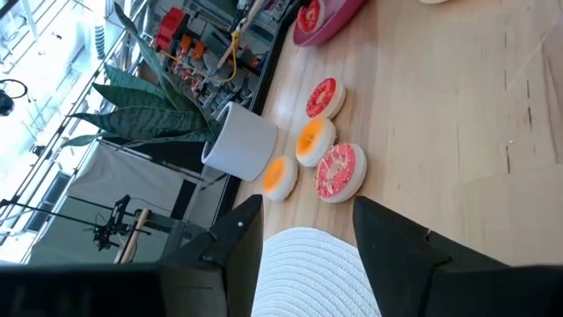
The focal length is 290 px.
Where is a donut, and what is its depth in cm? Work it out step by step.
Position in the image: (343, 165)
Edges: (340, 143), (340, 202)
Size in the image = 202 - 143 = 59 px
True size ~ 4.5 cm
Distance from the camera = focal length * true size / size in the image = 290 * 4.5 / 59 = 22.1 cm
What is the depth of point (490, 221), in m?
0.13
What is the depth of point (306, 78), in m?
0.39
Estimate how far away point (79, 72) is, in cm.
397.5
